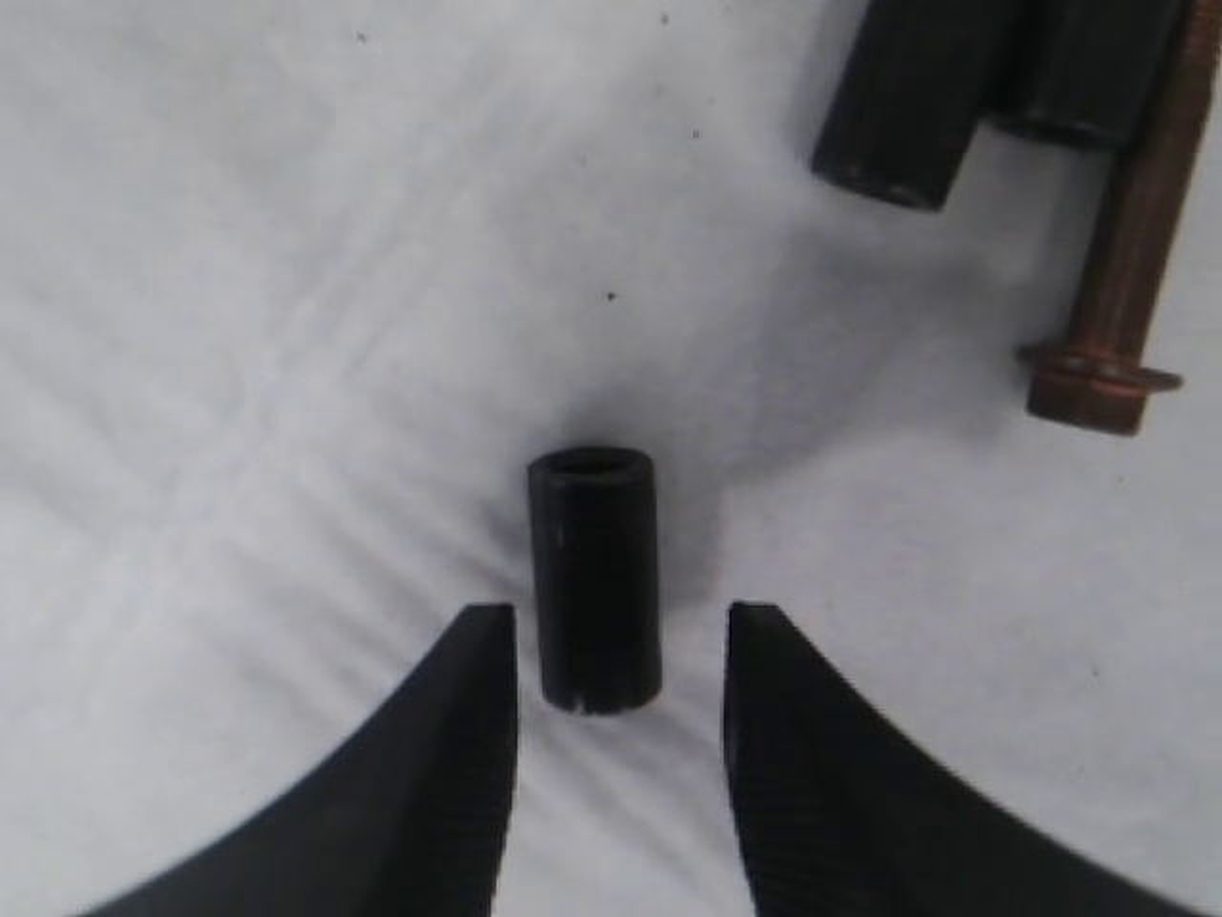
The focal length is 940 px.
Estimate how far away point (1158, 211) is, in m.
0.119
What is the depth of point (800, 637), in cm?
10.4
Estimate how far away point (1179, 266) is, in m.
0.135
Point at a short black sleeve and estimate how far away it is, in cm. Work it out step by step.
Location: (596, 575)
Endpoints: (590, 448), (602, 715)
Apparent size = √((602 - 590)² + (715 - 448)²) = 267 px
Real size ≈ 3.7 cm
Depth = focal length × real size / apparent size = 940 × 3.7 / 267 = 13.0 cm
